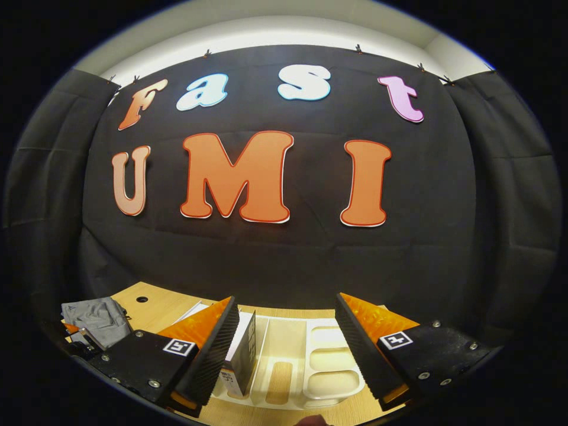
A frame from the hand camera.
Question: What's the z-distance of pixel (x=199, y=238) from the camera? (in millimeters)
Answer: Roughly 589 millimeters from the viewpoint.

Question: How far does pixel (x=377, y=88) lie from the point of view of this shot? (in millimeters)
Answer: Around 485 millimeters.

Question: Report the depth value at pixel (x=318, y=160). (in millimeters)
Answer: Depth: 508 millimeters.

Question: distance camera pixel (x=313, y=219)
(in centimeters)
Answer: Approximately 53.6 centimeters.

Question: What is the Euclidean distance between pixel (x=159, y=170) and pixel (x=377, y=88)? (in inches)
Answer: Just about 33.9 inches.

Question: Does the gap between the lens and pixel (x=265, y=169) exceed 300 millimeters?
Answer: Yes.

